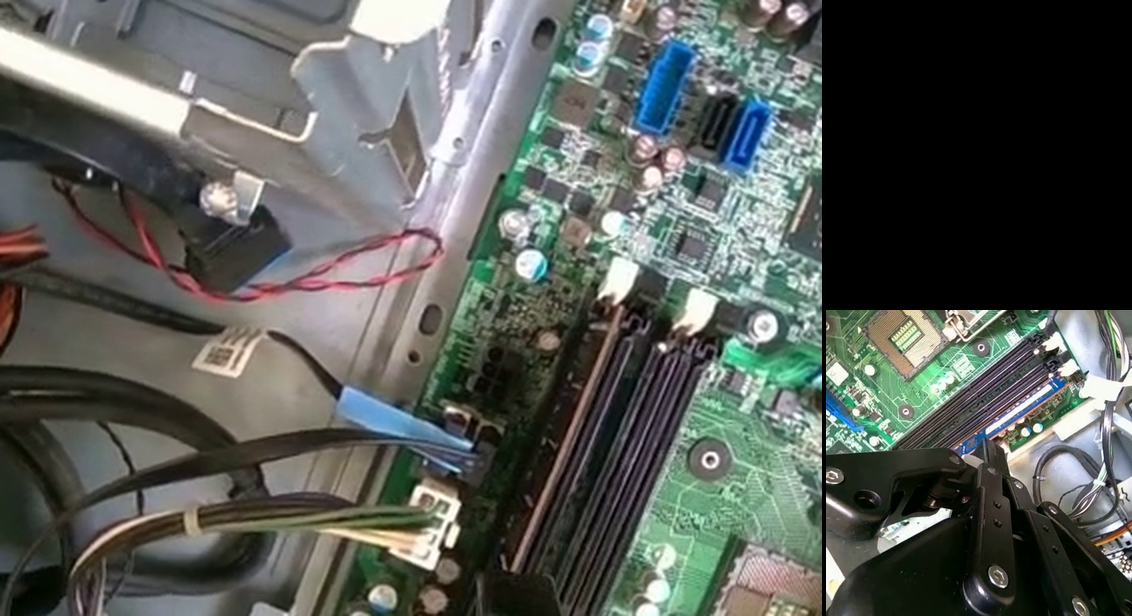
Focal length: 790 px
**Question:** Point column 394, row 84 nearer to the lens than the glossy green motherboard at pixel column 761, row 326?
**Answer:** Yes

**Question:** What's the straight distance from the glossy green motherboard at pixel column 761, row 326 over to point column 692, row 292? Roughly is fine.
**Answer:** Roughly 0.03 meters.

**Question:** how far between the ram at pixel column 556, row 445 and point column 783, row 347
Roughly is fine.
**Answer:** Around 0.07 meters, point to point.

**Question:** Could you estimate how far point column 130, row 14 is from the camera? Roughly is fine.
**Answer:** Roughly 0.23 meters.

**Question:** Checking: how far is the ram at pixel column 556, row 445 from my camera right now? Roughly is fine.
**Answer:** 0.20 meters, roughly.

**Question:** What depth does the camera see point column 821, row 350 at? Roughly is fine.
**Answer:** I'd say 0.21 meters.

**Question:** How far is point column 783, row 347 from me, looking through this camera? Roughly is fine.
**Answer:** It's roughly 0.21 meters from the lens.

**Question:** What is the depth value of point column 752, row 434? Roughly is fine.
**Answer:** The depth is 0.21 meters.

